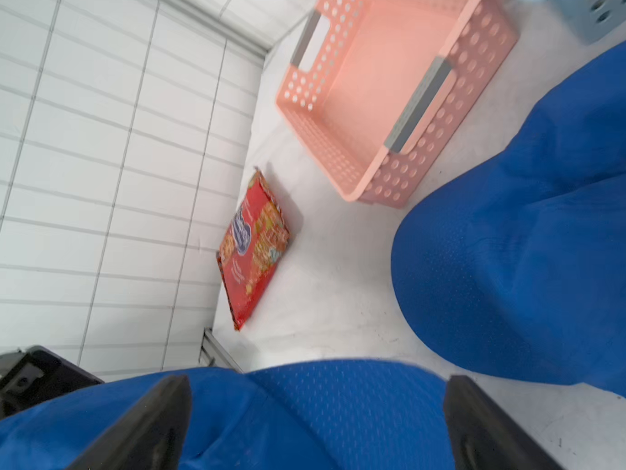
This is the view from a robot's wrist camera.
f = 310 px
[request] Hey, is the fabric @ 579,265 within 21 cm of your fingertips right now?
[reply] Yes
[request] how far should the hand go to the side and up or down to be in front of the pink basket @ 420,35
Report lengths in cm.
[reply] Right 13.0 cm, then up 10.7 cm
[request] Looking down the gripper's axis, how far ahead of the tips is the pink basket @ 420,35 (cm)?
[reply] 38.3 cm
